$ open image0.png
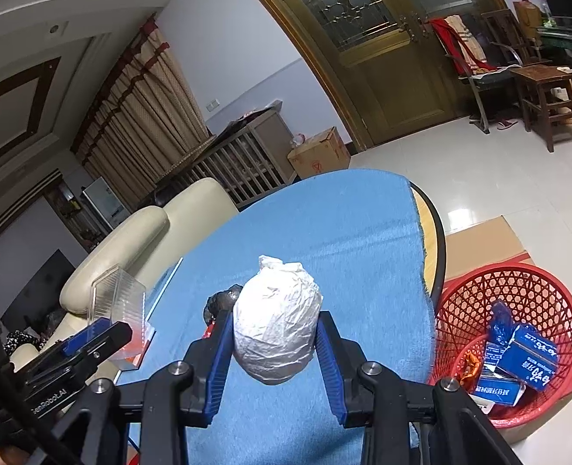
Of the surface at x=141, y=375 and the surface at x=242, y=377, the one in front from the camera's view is the surface at x=242, y=377.
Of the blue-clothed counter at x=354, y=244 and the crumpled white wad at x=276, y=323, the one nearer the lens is the crumpled white wad.
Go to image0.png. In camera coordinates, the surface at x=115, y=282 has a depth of 20.8 centimetres.
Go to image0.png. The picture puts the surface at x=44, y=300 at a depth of 257.2 centimetres.
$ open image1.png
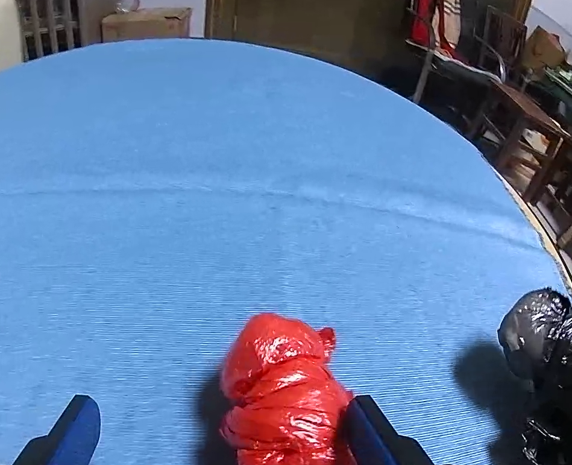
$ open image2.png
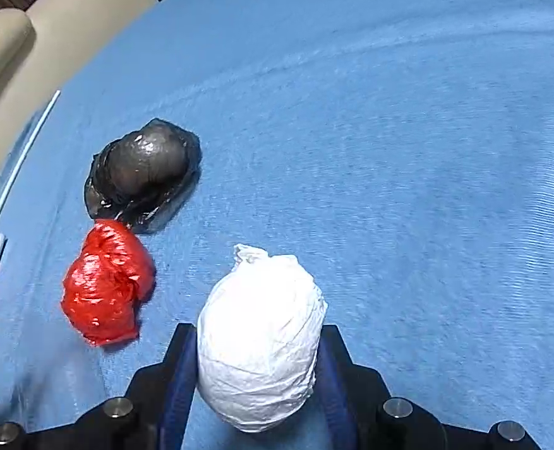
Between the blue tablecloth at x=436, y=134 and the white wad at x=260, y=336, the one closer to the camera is the white wad.
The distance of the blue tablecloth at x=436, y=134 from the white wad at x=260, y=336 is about 15.5 centimetres.
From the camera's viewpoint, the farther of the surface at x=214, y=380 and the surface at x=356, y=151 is the surface at x=356, y=151.
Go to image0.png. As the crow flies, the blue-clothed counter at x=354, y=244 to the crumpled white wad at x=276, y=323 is 38.8 centimetres.
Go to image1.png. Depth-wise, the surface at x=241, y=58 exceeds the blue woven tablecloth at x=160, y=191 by 24.9 centimetres.
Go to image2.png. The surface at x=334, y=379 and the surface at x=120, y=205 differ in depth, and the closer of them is the surface at x=334, y=379.
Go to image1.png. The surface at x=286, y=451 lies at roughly 10.0 centimetres from the camera.
